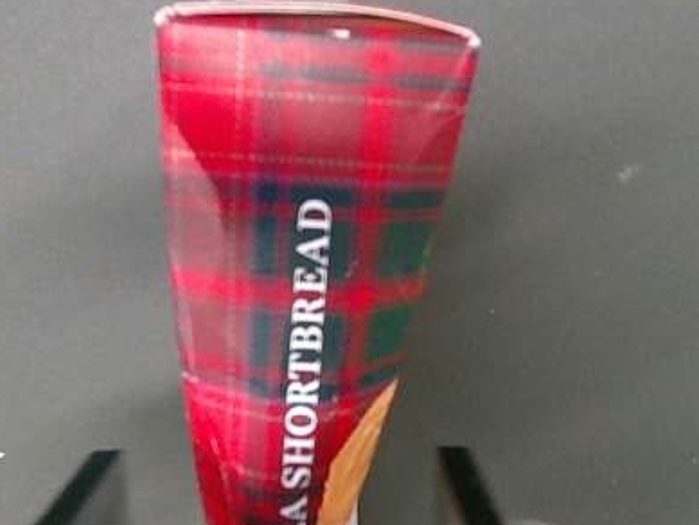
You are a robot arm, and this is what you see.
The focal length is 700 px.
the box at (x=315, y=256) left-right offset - 1 centimetre right
